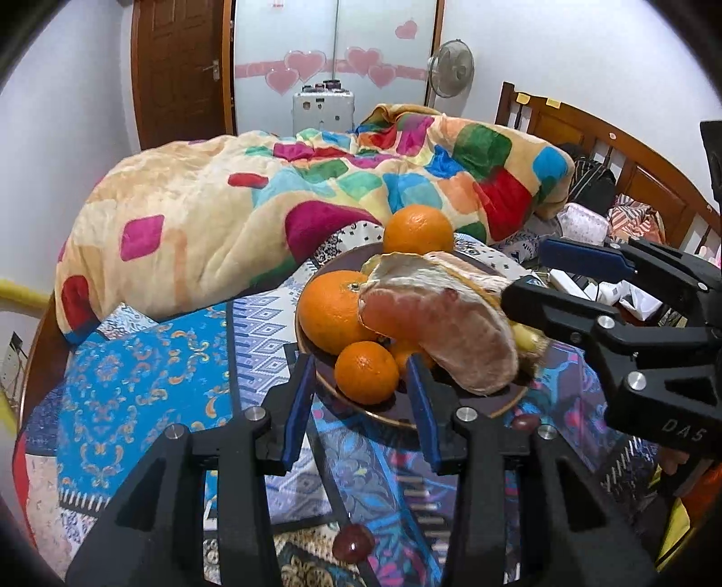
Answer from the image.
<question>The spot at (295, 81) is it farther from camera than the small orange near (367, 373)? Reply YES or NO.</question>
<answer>YES</answer>
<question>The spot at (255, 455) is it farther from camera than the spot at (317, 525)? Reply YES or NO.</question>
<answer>NO</answer>
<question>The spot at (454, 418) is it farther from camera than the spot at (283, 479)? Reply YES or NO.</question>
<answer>NO</answer>
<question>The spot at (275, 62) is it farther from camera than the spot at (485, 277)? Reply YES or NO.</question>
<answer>YES</answer>
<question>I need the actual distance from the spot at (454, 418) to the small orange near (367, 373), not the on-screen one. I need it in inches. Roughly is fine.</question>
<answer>3</answer>
